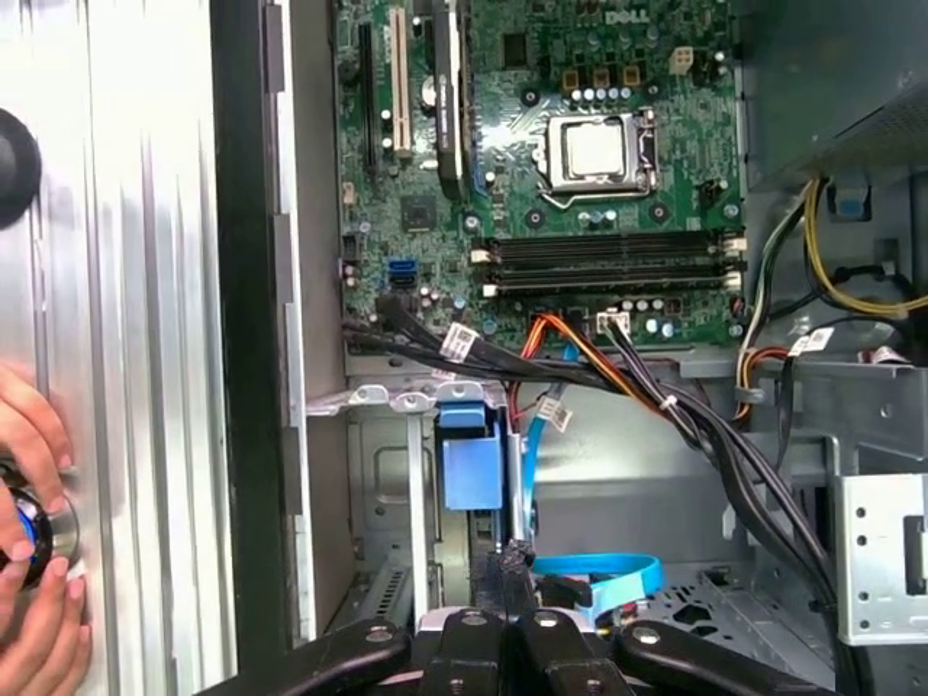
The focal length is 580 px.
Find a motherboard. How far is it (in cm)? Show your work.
Pixel: (540, 148)
Edges: (340, 173), (738, 173)
Span in the image = 738 − 340 = 398 px
Actual span ≈ 24.4 cm
Distance = focal length × actual span / span in the image = 580 × 24.4 / 398 = 35.6 cm
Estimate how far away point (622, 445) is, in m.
0.37
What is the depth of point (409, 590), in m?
0.32
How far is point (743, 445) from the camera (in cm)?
27.7
